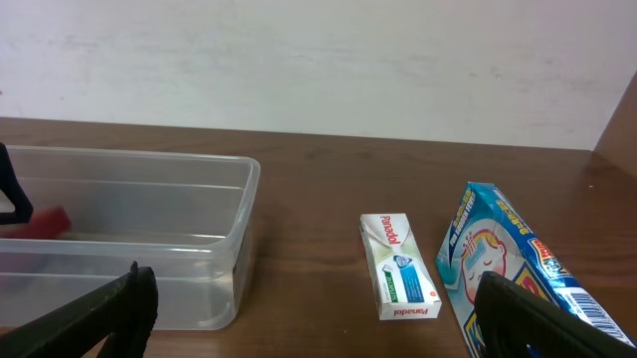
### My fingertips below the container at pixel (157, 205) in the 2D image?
yes

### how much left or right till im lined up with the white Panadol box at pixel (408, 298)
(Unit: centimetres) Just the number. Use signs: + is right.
7.7

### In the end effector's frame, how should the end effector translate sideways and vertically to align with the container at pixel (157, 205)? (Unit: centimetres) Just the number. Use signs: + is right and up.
-16.7, -9.5

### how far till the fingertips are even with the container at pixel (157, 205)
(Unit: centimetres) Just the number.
22.1

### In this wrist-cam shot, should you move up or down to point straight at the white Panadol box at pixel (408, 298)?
down

